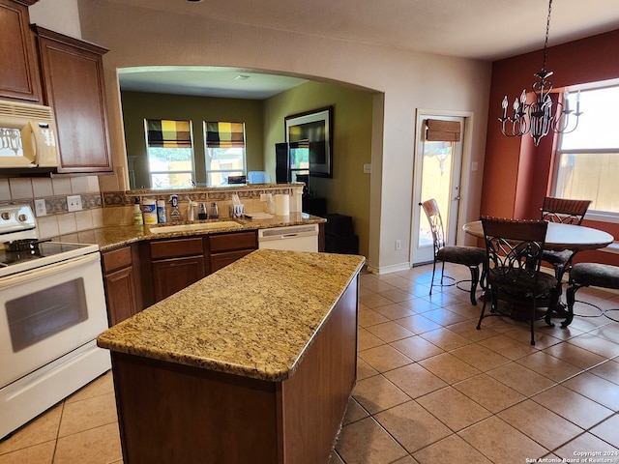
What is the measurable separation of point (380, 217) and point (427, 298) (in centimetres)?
115

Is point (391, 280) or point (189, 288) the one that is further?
point (391, 280)

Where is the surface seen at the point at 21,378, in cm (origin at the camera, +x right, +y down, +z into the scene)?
(-152, 77, 190)

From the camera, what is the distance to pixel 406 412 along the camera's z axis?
203 centimetres

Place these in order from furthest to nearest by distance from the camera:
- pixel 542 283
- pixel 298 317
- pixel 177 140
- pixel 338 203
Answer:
pixel 177 140, pixel 338 203, pixel 542 283, pixel 298 317

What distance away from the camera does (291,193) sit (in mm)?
3943

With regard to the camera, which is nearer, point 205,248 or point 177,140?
point 205,248

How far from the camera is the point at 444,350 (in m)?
2.69

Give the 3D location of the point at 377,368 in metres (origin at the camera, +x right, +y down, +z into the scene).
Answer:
(0.46, 0.93, 2.45)

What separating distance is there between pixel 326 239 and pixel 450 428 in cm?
314

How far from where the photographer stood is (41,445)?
1.83 metres

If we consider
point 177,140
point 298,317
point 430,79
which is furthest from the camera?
point 177,140

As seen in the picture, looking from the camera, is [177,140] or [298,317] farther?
[177,140]

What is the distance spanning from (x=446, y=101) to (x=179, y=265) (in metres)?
3.77

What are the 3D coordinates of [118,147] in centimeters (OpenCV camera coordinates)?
(-159, -71, 302)

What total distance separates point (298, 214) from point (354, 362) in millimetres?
2030

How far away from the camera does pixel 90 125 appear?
2.57 metres

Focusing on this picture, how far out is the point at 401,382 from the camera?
230 cm

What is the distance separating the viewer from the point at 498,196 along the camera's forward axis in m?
4.83

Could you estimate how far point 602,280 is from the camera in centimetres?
285

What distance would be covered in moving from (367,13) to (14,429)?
12.4ft

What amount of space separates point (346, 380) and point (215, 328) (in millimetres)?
981

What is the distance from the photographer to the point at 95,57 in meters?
2.56
